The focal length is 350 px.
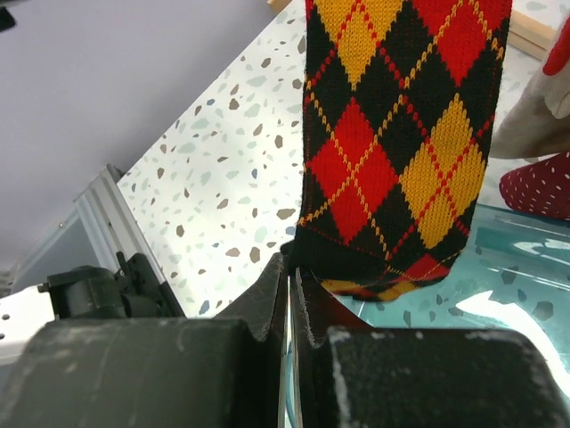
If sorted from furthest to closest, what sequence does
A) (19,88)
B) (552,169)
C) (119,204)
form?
(119,204) > (19,88) > (552,169)

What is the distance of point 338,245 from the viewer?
14.7 cm

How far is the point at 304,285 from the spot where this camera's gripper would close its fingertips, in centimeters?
4.5

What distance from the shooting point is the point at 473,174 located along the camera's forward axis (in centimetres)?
13.7

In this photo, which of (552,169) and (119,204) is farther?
(119,204)

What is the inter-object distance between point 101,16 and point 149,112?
0.162 m

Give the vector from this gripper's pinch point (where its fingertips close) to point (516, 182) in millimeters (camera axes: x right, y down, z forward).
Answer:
(171, -46, 113)

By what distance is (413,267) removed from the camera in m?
0.155

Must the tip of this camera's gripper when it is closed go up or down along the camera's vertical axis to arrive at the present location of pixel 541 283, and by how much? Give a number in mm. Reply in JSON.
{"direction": "down", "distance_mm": 42}

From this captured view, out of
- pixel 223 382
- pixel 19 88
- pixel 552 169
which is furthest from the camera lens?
pixel 19 88

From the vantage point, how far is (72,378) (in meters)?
0.030

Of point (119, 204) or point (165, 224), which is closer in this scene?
point (165, 224)

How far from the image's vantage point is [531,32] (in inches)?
14.44

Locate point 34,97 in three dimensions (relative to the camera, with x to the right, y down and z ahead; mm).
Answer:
(-362, -171, 486)

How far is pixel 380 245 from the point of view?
14.9 centimetres

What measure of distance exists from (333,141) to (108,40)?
492mm

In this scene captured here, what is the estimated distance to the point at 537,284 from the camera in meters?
0.327

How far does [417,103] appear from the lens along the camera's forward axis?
13.3 cm

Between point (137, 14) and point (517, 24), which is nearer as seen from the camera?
point (517, 24)

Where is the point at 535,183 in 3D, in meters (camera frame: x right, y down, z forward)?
(0.158, -0.023, 0.224)

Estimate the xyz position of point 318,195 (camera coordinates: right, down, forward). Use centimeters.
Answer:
(1.1, -1.0, 14.2)

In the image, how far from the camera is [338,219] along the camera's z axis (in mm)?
145

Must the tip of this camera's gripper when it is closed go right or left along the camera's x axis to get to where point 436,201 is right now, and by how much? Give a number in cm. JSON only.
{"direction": "right", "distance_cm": 6.0}

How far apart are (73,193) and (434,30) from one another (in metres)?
0.670

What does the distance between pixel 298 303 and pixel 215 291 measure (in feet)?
1.300

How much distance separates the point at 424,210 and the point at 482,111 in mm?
42

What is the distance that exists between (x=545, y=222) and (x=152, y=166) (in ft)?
1.770
